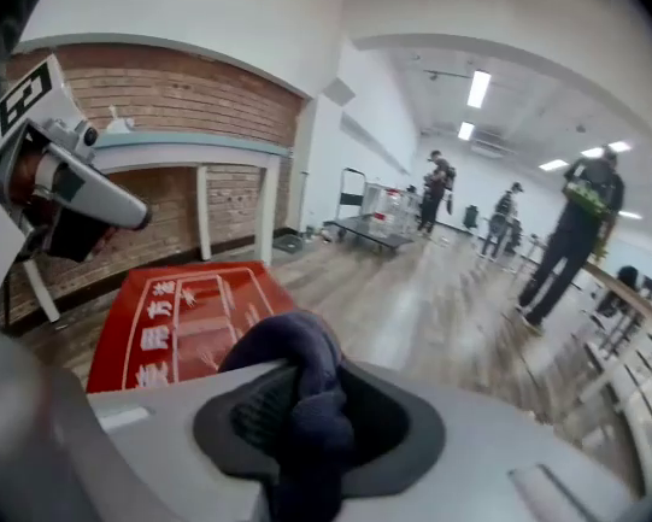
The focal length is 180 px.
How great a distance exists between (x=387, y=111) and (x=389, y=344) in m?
3.786

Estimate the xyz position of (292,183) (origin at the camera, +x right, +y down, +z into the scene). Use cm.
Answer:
(-34.7, -80.3, 180.3)

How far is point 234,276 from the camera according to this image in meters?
0.219

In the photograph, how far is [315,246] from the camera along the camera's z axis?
73.87 inches

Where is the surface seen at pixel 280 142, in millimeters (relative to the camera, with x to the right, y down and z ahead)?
(-420, -1103, 1514)

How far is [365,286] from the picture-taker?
1.320 metres

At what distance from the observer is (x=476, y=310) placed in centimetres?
124.9

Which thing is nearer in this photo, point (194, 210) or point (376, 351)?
point (376, 351)

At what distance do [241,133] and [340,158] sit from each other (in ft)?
5.037

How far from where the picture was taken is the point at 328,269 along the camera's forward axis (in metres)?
1.463

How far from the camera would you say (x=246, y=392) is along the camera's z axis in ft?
0.218

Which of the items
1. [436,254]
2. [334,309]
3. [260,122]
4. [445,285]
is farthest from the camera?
[436,254]

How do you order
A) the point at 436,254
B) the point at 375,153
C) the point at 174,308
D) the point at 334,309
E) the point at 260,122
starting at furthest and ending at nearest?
the point at 375,153 > the point at 436,254 > the point at 260,122 > the point at 334,309 > the point at 174,308

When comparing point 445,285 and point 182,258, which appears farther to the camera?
point 445,285

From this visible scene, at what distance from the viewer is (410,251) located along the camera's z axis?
2.317m

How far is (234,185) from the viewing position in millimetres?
1318

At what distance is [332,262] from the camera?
1.605 m

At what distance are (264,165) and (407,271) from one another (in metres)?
1.553

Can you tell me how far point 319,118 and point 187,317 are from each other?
1.991m

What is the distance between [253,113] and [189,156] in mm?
1198

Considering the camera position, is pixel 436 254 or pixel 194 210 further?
pixel 436 254

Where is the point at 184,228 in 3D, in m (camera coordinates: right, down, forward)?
(-0.998, -0.242, 1.096)

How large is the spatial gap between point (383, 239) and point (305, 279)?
42.78 inches
